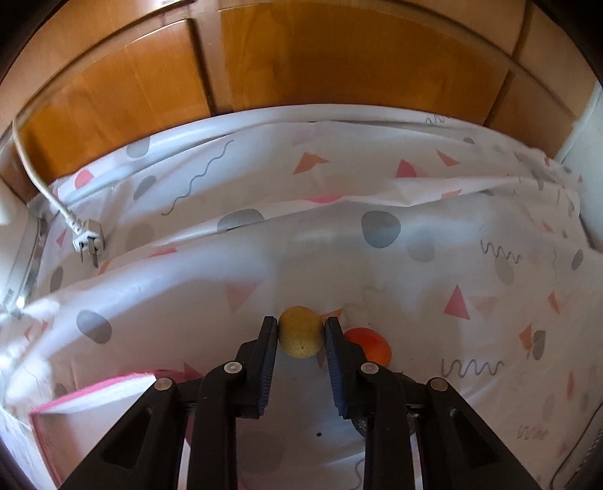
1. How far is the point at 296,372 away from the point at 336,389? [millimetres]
52
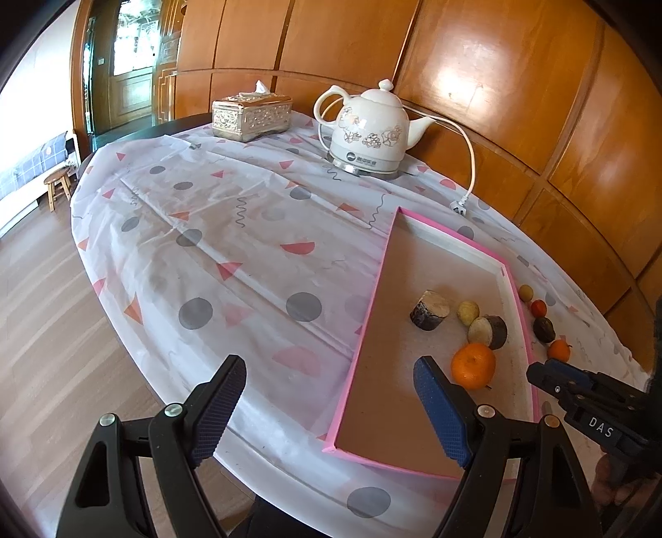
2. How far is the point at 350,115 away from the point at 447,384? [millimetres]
454
